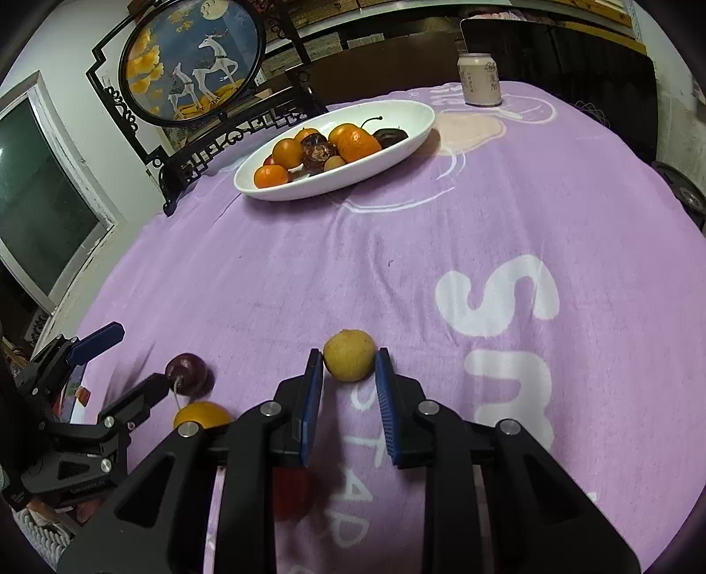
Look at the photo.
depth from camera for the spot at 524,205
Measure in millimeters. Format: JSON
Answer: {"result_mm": 159}
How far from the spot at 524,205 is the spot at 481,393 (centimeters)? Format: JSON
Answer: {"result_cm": 13.8}
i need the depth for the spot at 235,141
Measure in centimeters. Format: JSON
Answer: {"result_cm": 46.7}
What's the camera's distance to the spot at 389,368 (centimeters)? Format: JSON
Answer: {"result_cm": 10.2}
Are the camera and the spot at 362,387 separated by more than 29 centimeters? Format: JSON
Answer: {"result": false}
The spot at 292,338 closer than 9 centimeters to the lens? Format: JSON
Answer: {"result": false}
